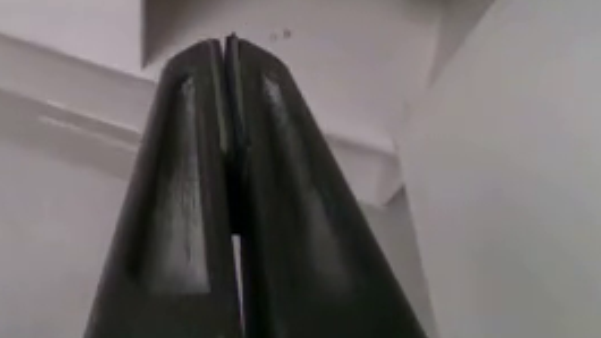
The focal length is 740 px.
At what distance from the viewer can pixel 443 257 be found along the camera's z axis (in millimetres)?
660

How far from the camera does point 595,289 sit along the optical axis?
0.450 meters

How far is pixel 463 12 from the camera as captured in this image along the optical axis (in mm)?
719

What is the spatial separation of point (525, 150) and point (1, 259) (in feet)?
1.868

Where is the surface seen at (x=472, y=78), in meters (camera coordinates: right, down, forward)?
(0.126, -0.070, 0.587)

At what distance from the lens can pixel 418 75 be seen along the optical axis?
2.583 feet

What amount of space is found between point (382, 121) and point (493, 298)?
24.3 centimetres

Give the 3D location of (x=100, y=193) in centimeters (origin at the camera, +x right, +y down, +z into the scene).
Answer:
(-23.3, 2.9, 84.9)

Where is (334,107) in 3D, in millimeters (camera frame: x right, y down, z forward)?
(31, -62, 759)

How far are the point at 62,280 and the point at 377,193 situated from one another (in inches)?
14.49

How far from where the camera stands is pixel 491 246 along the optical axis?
0.573 m

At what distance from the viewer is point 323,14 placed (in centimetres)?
79.2

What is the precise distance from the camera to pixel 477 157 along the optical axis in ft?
1.920

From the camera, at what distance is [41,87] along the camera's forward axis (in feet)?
2.745

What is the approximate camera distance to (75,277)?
81.4 centimetres
